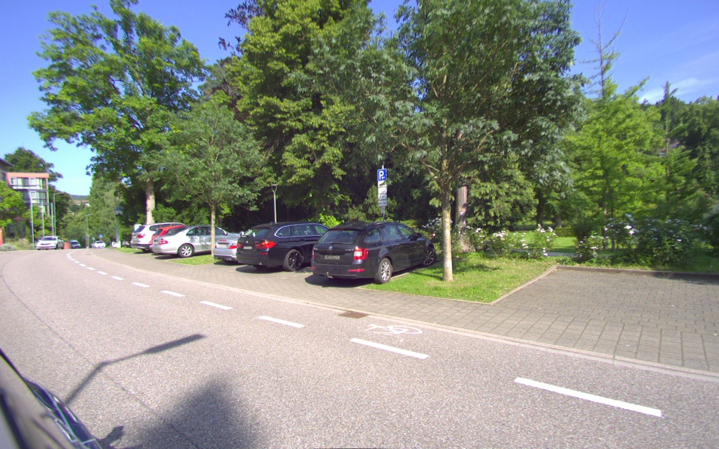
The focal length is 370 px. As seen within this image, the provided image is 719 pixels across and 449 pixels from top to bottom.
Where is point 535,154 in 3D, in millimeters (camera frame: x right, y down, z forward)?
(3332, -1228, 6854)

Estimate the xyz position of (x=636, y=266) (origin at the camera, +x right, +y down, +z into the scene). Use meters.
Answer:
(6.68, 1.00, 8.84)

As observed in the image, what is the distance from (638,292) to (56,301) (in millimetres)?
11676

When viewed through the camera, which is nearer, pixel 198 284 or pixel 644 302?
pixel 644 302

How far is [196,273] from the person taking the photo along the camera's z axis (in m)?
12.5

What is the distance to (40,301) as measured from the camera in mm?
8082

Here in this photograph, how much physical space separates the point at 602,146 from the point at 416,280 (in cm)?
1325

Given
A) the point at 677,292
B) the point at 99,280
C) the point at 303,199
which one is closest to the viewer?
the point at 677,292

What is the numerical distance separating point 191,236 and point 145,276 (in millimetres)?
5104

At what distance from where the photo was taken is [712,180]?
1719 cm

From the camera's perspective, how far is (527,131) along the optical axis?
6.94 m

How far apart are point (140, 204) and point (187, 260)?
19.6 m

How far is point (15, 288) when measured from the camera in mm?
10013

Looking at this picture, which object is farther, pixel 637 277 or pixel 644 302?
pixel 637 277

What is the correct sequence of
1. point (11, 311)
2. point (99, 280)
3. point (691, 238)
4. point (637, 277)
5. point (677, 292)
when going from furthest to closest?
point (99, 280), point (691, 238), point (637, 277), point (11, 311), point (677, 292)

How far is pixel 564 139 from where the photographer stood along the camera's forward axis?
656 centimetres

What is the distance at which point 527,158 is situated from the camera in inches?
304

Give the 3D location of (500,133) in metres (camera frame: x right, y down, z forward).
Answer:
(3.03, -1.82, 7.75)

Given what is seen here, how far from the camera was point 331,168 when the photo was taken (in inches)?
912

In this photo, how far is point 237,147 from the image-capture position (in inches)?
615

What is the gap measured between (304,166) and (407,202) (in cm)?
873

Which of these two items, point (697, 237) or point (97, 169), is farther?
point (97, 169)

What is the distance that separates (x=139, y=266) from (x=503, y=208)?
17342 millimetres
